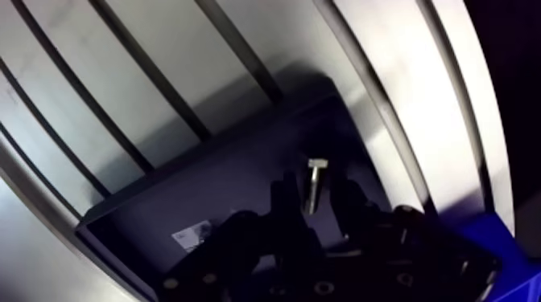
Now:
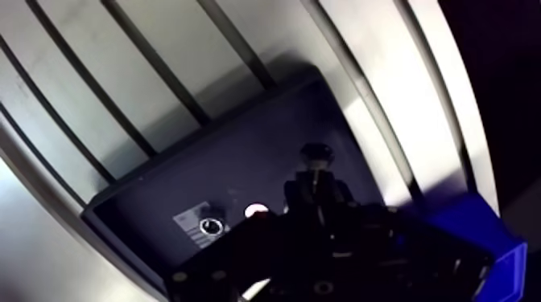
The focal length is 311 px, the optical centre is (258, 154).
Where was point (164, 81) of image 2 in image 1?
[160, 91]
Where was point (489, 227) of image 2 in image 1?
[505, 252]
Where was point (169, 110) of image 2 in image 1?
[166, 123]
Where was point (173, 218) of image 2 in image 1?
[172, 235]
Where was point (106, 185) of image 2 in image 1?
[101, 199]
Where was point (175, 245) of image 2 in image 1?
[174, 261]
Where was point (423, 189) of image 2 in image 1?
[438, 208]
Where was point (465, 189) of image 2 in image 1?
[482, 208]
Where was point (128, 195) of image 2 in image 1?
[123, 210]
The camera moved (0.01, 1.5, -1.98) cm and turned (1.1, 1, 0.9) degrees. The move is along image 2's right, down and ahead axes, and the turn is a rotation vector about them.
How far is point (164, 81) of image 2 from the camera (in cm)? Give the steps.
Match in image 1: (160, 91)
Lens distortion: too large to triangulate
Depth ≈ 19.4 cm
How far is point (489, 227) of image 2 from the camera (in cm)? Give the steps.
Match in image 1: (505, 252)
Lens distortion: too large to triangulate
Depth ≈ 18.5 cm
